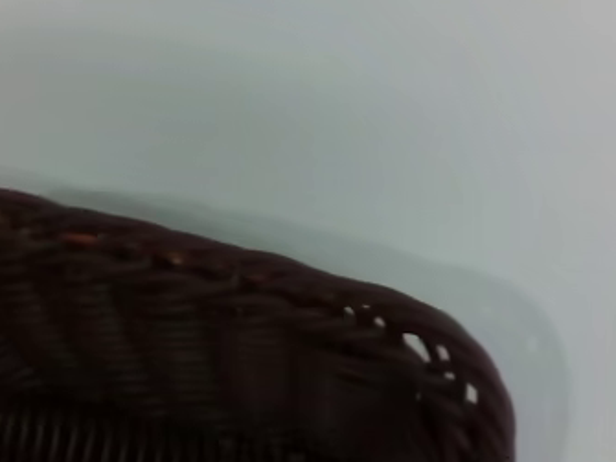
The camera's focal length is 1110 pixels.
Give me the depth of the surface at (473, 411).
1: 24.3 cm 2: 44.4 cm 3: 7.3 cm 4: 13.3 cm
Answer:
1
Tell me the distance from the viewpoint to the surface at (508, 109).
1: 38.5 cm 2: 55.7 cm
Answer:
1
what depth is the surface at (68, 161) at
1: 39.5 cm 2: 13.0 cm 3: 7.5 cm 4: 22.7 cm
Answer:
1
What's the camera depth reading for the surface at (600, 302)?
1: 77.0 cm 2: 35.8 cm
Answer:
2
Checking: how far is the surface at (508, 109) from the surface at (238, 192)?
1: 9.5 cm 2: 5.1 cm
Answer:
1
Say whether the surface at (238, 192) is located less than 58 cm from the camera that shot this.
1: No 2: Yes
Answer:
2
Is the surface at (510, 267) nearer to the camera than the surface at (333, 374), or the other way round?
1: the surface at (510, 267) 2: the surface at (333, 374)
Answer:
2
